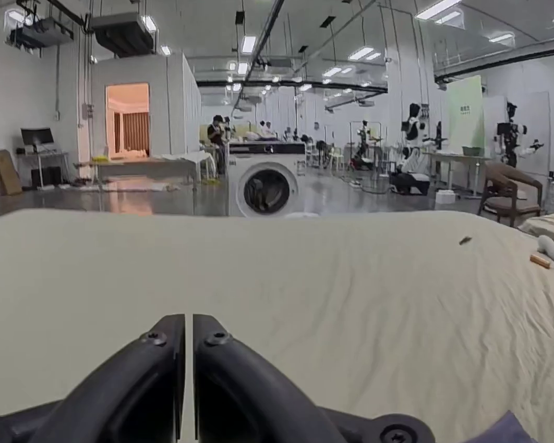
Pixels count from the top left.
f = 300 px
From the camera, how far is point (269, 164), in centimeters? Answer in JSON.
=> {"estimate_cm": 217.4}
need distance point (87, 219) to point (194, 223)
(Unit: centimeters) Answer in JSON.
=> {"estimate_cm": 40.5}
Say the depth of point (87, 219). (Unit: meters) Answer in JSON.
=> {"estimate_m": 0.913}
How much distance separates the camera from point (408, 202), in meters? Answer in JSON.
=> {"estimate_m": 4.408}
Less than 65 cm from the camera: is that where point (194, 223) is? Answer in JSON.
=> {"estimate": false}
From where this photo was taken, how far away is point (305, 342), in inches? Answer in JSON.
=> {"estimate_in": 16.1}
